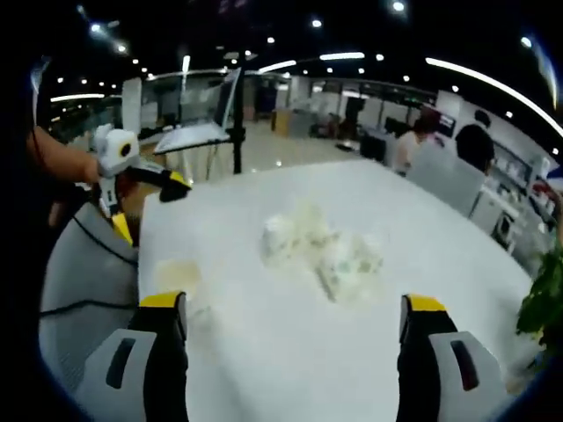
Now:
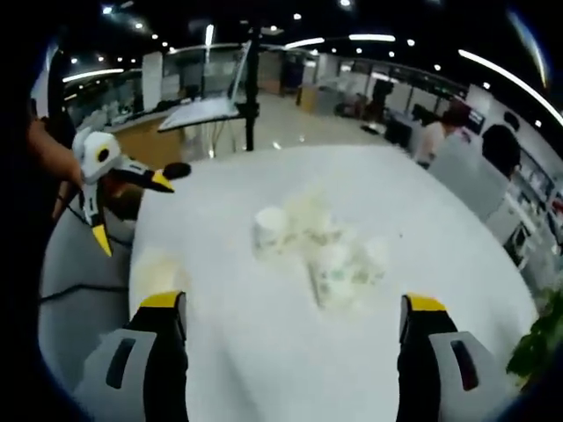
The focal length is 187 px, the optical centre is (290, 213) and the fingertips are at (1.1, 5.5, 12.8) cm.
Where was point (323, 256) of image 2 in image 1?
[328, 252]
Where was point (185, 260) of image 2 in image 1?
[197, 268]
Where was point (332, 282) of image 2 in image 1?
[340, 274]
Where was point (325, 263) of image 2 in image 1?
[331, 258]
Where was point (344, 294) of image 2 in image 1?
[351, 282]
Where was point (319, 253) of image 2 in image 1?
[324, 252]
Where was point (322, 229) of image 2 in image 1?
[322, 232]
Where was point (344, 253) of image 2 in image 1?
[346, 249]
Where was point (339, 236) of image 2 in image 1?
[338, 238]
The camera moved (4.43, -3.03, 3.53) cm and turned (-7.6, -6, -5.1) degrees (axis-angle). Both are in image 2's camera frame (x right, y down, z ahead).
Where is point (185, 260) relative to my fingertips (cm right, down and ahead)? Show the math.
In image 1: (197, 268)
Lens distortion: too large to triangulate
Depth ≈ 29.3 cm
Right of the camera ≈ -19.2 cm
Down from the camera ≈ 8.5 cm
From the fingertips = (right, down, depth) − fingertips = (-19.2, 8.5, 29.3) − (1.1, 5.5, 12.8) = (-20.3, 3.0, 16.5) cm
Between the fingers? no
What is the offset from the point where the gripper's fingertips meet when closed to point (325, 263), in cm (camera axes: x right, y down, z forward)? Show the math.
In image 1: (331, 258)
Lens distortion: small
With the camera's turn undone = (331, 258) rotated by (7.6, 6, 5.1) degrees = (348, 238)
Parallax in y = 238 − 263 = -25 px
Pixels from centre = 238 − 213 = 25 px
Depth = (focal length × move down − pixels from centre × move ahead) / parallax = (187 × (-3.03) − 25 × 3.53) / (-25) = (-566.61 − 88.25) / (-25) = -654.86 / (-25) = 26.2 cm
Right of the camera ≈ 5.0 cm
Down from the camera ≈ 7.2 cm
From the fingertips = (right, down, depth) − fingertips = (5.0, 7.2, 26.2) − (1.1, 5.5, 12.8) = (3.9, 1.7, 13.4) cm
Between the fingers? no
